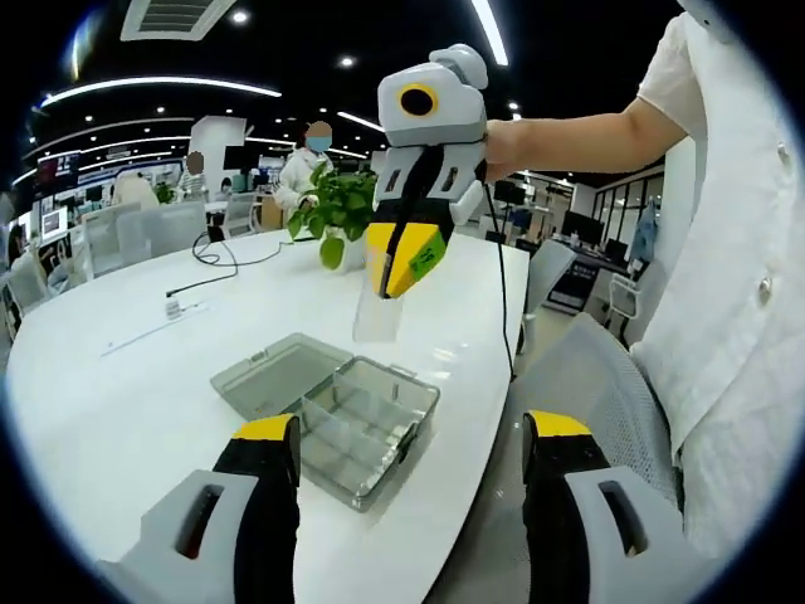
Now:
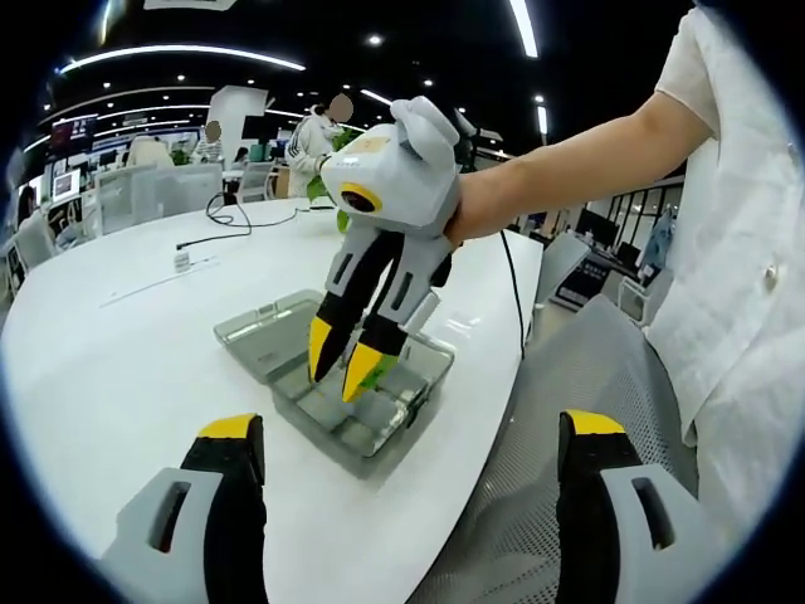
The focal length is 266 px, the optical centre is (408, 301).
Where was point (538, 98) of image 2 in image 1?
[513, 106]
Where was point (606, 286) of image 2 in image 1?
[597, 285]
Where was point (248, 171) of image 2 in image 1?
[232, 202]
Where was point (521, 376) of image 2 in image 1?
[510, 404]
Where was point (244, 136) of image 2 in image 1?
[226, 167]
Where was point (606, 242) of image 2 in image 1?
[593, 241]
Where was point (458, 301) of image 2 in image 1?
[446, 325]
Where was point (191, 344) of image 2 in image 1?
[189, 395]
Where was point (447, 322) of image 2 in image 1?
[434, 352]
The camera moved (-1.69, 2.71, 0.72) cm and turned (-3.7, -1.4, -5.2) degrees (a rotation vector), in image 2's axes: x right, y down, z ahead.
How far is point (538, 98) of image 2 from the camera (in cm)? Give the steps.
Same point in image 1: (513, 106)
Lens distortion: too large to triangulate
Depth by eye ≈ 297.7 cm
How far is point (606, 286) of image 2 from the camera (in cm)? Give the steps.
Same point in image 1: (597, 285)
Lens distortion: too large to triangulate
Depth by eye ≈ 222.4 cm
